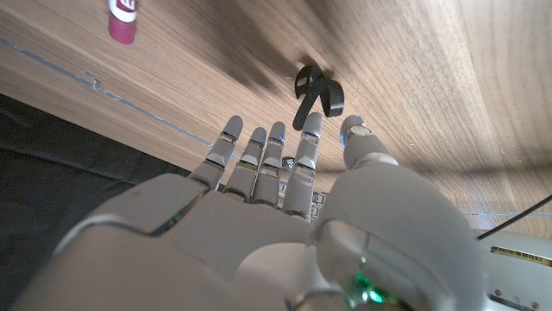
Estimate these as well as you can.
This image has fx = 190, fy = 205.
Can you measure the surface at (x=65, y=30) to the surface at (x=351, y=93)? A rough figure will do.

Approximately 29 cm

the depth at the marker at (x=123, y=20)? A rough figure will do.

Approximately 15 cm

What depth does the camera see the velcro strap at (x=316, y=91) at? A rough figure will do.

Approximately 16 cm

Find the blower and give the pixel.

Can't see any blower

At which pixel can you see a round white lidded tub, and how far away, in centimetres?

Can't see any round white lidded tub

